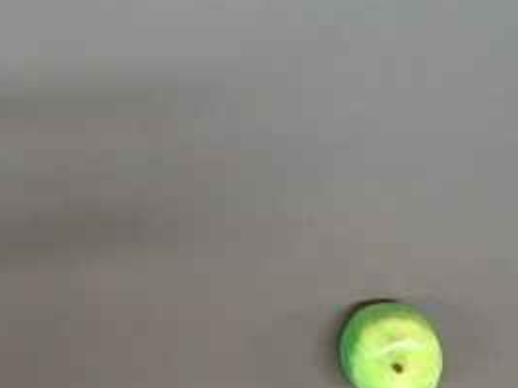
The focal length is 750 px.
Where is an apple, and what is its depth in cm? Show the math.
Position in the image: (392, 350)
Edges: (340, 354), (441, 354)
Apparent span = 441 − 340 = 101 px
True span ≈ 7.7 cm
Distance = focal length × true span ÷ apparent span = 750 × 7.7 ÷ 101 = 57.2 cm
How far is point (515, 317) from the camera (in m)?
0.638
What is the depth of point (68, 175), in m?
0.610
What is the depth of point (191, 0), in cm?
57.0
